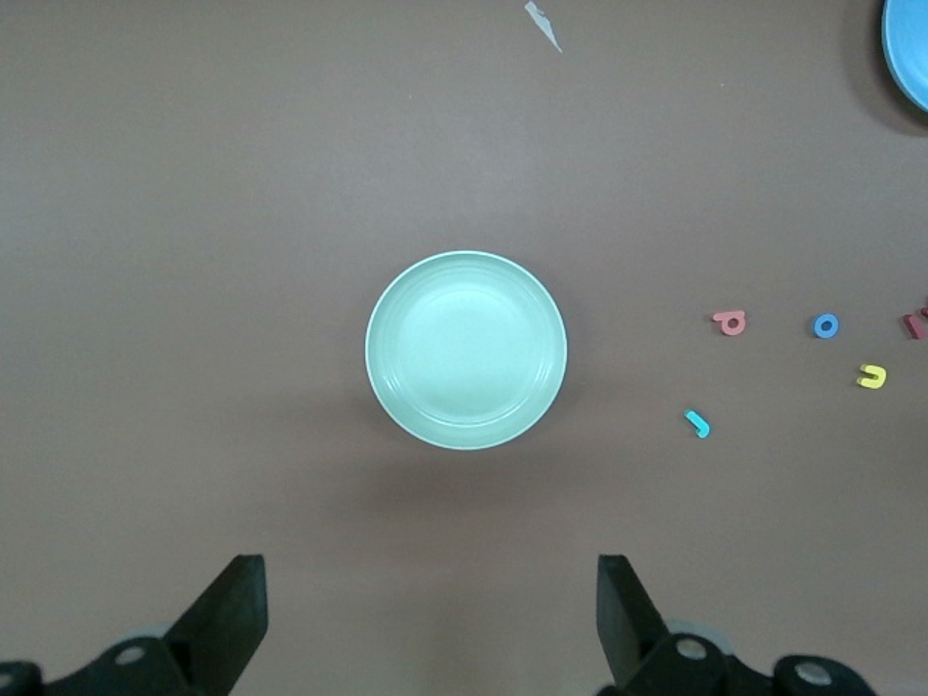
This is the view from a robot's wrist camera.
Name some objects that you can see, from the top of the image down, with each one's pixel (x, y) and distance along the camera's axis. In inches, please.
1. pink letter: [732, 322]; 22.7 in
2. mint green plate: [466, 350]; 22.6 in

